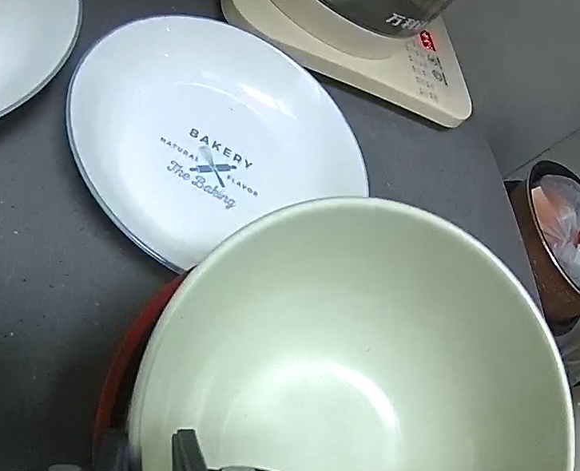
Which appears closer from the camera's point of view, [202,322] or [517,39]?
[202,322]

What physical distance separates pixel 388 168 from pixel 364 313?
21.9 centimetres

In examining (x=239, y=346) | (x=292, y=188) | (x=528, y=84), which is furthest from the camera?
(x=528, y=84)

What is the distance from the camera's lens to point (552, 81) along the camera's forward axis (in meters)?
0.825

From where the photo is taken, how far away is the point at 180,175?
0.307m

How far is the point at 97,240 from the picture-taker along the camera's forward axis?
27.3 cm

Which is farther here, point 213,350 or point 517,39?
point 517,39

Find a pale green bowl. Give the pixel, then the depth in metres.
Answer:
(357,385), 0.225 metres

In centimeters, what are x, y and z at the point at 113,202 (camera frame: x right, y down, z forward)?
(-7.8, -1.6, 25.9)

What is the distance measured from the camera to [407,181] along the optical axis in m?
0.423

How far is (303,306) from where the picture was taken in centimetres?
21.0

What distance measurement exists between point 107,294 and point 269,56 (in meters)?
0.178

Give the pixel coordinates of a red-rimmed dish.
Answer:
[115,377]

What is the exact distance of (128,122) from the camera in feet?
0.975

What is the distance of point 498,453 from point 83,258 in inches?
7.83

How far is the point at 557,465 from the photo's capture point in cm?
18.0

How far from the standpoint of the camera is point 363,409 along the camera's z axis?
0.224m

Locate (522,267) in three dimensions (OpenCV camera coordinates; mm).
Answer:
(193, 21, 466)

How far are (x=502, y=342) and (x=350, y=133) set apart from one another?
0.184 m
